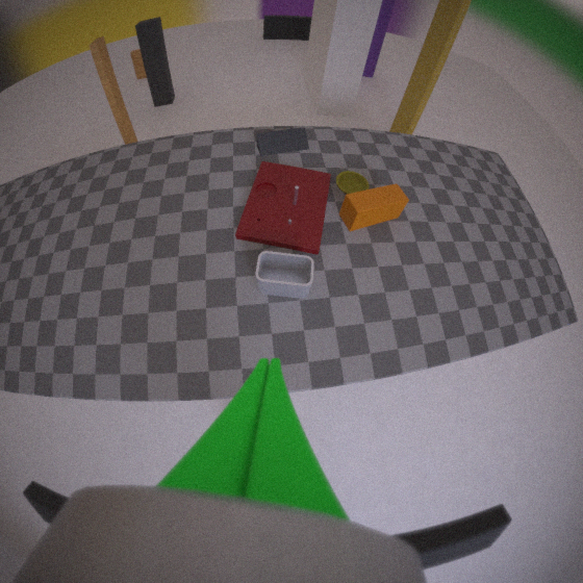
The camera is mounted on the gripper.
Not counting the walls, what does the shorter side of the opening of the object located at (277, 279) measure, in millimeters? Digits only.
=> 42
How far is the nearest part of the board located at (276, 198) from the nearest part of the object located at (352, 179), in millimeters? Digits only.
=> 11
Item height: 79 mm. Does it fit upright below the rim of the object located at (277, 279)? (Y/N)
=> N
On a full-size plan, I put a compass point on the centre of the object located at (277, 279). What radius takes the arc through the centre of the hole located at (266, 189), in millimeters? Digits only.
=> 181
